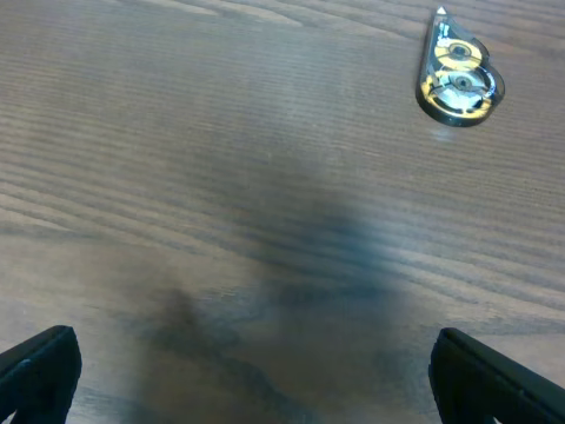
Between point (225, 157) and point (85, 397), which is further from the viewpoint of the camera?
point (225, 157)

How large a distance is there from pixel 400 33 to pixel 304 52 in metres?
0.07

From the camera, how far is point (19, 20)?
0.26 metres

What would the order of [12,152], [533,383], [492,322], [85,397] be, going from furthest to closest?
[12,152]
[492,322]
[85,397]
[533,383]

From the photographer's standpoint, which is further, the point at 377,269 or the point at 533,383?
the point at 377,269

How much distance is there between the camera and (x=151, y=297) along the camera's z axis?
0.574ft

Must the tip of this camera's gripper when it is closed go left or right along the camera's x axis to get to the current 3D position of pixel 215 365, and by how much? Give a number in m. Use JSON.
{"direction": "left", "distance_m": 0.021}

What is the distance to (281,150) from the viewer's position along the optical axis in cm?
21.9

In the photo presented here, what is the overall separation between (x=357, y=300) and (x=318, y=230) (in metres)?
0.04

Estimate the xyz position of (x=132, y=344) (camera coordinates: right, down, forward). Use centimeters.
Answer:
(-6.7, 5.9, 16.5)

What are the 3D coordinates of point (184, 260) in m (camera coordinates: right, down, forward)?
(-0.048, 0.024, 0.184)

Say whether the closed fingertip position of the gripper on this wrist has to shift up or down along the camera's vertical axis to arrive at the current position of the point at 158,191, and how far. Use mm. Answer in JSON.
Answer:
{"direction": "up", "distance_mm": 45}

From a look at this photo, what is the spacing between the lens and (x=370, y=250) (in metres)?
0.19

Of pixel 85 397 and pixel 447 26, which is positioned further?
pixel 447 26

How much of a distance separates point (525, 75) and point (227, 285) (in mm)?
234

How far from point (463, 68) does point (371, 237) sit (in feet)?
0.41

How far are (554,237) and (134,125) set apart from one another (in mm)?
236

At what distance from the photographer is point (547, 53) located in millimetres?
270

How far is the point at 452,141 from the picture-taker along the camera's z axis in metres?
0.23

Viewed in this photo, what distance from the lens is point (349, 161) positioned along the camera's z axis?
21.8cm

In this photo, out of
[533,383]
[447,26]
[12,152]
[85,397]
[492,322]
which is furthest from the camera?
[447,26]

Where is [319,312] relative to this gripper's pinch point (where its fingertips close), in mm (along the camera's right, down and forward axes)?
(25, 12, 83)

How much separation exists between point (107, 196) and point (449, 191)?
184 mm

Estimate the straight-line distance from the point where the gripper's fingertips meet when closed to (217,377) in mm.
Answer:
79

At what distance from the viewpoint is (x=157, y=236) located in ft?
0.62

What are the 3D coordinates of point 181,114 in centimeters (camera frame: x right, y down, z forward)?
(-6.1, -5.8, 22.6)

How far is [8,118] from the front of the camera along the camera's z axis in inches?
8.55
